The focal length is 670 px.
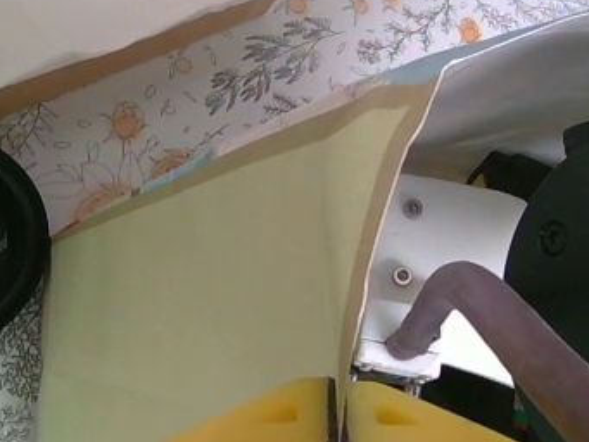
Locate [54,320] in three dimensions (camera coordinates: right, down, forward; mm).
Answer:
(-100, 41, 290)

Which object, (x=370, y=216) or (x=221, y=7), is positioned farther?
(x=221, y=7)

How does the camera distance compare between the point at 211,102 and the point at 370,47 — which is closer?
the point at 211,102

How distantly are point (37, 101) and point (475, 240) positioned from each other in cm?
23.1

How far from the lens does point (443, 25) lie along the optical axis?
465 millimetres

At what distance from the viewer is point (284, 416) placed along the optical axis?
0.083 m

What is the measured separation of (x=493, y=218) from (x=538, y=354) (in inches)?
4.64

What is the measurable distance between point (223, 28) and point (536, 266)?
303mm

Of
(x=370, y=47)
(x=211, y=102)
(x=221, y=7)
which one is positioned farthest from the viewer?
(x=370, y=47)

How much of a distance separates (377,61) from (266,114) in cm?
9.3

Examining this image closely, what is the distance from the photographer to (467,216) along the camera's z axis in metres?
0.194

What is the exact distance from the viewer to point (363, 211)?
10.9cm

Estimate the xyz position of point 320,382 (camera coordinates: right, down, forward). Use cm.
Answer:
(0.3, 2.1, 9.0)

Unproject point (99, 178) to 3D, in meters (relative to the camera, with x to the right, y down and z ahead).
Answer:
(-0.097, -0.022, 0.339)

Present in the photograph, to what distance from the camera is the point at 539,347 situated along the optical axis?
3.23 inches

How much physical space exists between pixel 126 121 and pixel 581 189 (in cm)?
28.1

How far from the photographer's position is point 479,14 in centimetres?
48.3

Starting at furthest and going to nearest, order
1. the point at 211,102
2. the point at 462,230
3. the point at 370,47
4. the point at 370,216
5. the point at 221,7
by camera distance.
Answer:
the point at 370,47
the point at 211,102
the point at 221,7
the point at 462,230
the point at 370,216

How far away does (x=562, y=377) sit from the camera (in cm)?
7.7

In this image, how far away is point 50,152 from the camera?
1.087ft

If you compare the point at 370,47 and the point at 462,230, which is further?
the point at 370,47

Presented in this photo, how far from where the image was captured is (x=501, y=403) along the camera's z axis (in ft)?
0.681
